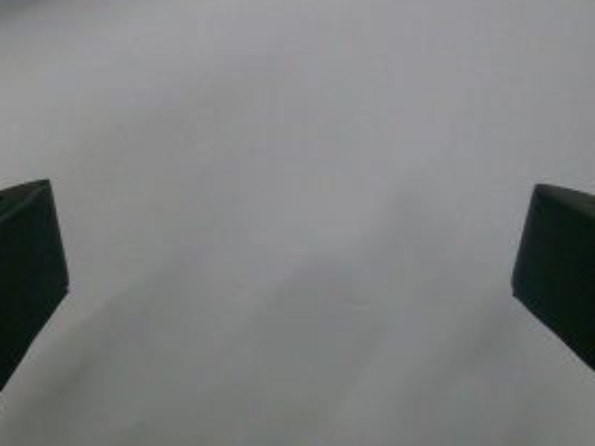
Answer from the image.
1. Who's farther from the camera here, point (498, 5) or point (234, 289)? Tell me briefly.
Probably point (498, 5).
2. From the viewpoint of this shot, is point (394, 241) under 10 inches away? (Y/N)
Y.
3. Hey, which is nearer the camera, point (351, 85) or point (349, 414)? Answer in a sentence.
It looks like point (349, 414) is nearer.
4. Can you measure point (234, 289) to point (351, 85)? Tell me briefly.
approx 3.1 inches
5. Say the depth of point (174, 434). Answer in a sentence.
That's 4.2 inches.
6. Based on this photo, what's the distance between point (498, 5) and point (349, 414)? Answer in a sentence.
It's about 6.3 inches.
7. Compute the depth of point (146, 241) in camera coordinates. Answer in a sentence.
It's about 4.9 inches away.
